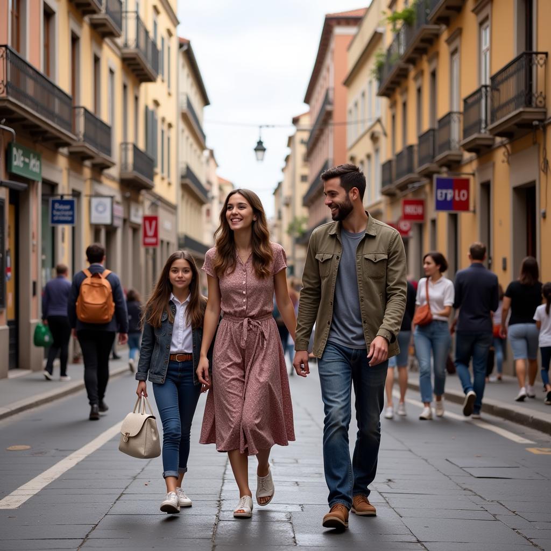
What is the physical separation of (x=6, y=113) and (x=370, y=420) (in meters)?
12.5

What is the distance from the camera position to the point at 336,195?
5641 millimetres

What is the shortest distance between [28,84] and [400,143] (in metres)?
17.5

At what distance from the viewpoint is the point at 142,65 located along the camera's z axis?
1180 inches

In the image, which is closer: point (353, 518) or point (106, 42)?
point (353, 518)

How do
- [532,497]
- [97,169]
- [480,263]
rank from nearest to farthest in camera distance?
[532,497]
[480,263]
[97,169]

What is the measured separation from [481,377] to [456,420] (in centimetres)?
60

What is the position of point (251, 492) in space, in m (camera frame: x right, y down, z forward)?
(-0.15, 1.35, 6.10)

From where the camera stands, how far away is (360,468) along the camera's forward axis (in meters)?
5.80

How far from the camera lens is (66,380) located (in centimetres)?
1609

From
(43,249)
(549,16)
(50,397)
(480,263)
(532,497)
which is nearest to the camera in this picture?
(532,497)

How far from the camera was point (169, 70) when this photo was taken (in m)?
41.3

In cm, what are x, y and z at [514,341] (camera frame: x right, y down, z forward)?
(321, 89, 1307)

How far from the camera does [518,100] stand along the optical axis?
57.7 ft

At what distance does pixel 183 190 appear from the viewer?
4988 centimetres

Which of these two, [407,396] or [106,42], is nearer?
[407,396]

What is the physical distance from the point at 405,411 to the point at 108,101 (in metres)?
17.4

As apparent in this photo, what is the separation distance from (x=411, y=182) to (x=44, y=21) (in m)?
12.5

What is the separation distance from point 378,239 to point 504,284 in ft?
48.4

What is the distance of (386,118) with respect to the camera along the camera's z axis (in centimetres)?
3588

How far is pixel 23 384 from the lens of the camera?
15.3 m

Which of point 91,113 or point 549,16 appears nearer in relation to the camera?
point 549,16

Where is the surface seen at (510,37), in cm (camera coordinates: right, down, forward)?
(464, -470, 1923)
